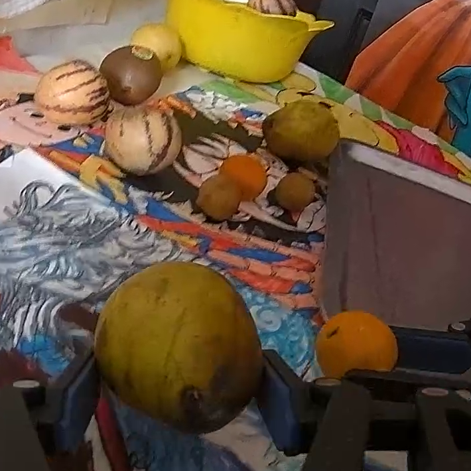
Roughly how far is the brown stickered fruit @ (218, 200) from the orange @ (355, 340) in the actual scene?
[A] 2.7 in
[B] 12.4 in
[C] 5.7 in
C

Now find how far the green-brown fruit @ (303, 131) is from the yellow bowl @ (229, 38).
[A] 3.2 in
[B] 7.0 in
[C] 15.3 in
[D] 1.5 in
B

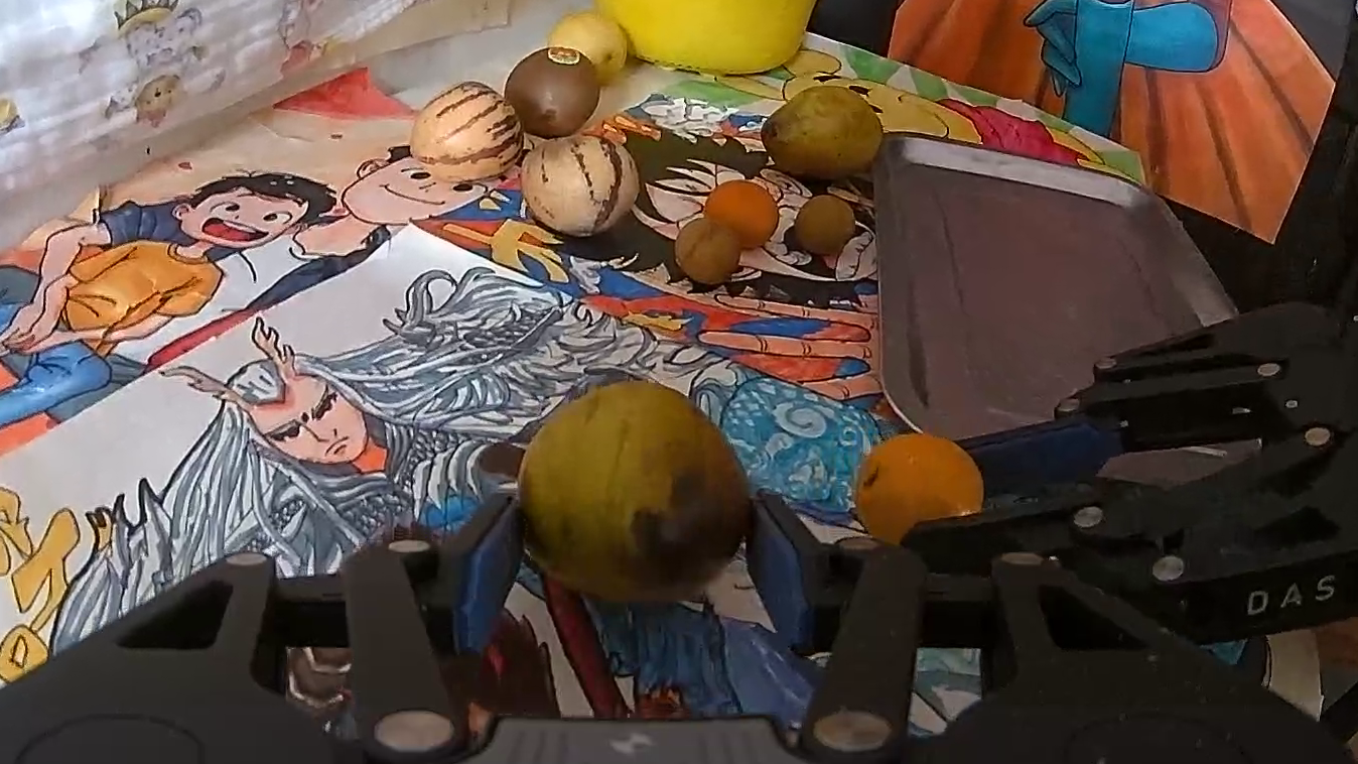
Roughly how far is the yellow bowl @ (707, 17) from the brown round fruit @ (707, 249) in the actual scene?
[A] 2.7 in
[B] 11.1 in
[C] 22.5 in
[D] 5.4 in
B

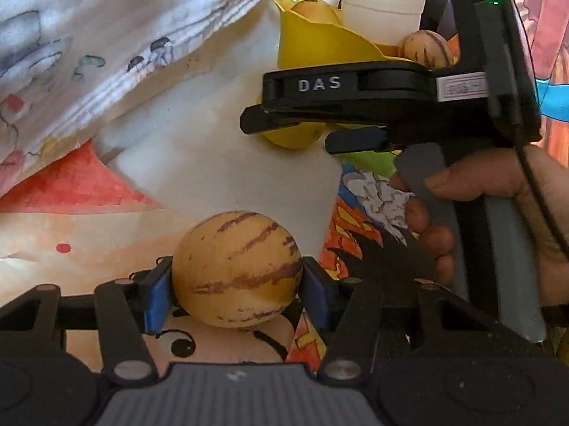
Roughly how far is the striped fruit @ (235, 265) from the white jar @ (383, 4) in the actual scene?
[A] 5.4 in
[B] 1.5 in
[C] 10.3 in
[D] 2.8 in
C

